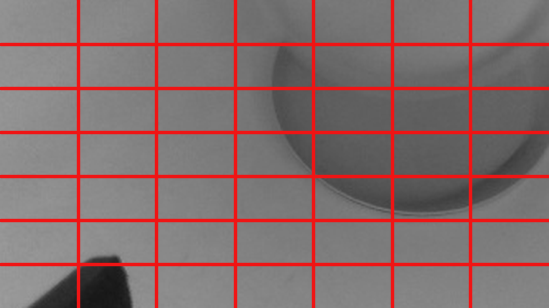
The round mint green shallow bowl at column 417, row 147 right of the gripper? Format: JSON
{"estimate": true}
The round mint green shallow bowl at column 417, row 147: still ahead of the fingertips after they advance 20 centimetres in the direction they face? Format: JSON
{"estimate": true}
